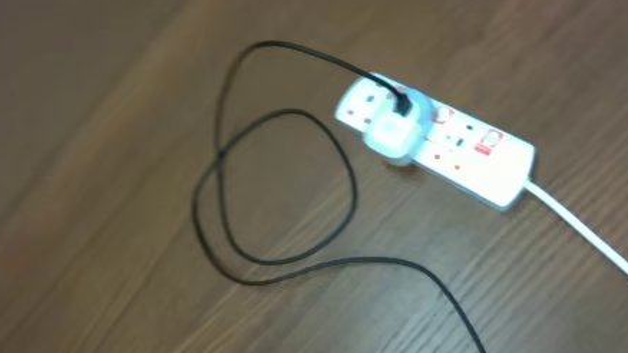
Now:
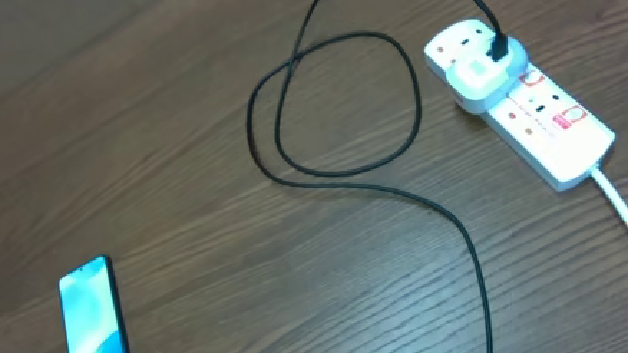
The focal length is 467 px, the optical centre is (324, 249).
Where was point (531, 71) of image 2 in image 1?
[438, 108]
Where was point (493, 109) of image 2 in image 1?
[418, 155]
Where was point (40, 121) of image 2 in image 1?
[0, 290]
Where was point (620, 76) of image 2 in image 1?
[518, 87]
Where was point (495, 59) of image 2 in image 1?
[403, 115]
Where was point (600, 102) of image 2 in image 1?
[509, 117]
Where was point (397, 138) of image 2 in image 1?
[342, 205]
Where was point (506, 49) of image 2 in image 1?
[410, 103]
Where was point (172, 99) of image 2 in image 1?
[119, 230]
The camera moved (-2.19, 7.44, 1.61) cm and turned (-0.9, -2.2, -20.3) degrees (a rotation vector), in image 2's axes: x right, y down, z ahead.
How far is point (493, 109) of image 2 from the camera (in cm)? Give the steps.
Same point in image 1: (418, 155)
Lens distortion: small
With the camera's turn undone = (418, 155) rotated by (0.9, 2.2, 20.3) degrees = (465, 189)
Disparity in y = 189 - 109 = 80 px
Pixels from centre = 189 - 249 = -60 px
Depth = (focal length · move down - pixels from centre · move ahead) / disparity = (467 · 7.44 - (-60) · 1.61) / 80 = (3474.48 - (-96.6)) / 80 = 3571.08 / 80 = 44.6 cm
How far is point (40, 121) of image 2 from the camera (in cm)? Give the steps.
Same point in image 1: (0, 290)
Lens distortion: small
With the camera's turn undone = (0, 290) rotated by (0.9, 2.2, 20.3) degrees = (32, 173)
Disparity in y = 173 - 121 = 52 px
Pixels from centre = 173 - 249 = -76 px
Depth = (focal length · move down - pixels from centre · move ahead) / disparity = (467 · 7.44 - (-76) · 1.61) / 52 = (3474.48 - (-122.36)) / 52 = 3596.84 / 52 = 69.2 cm
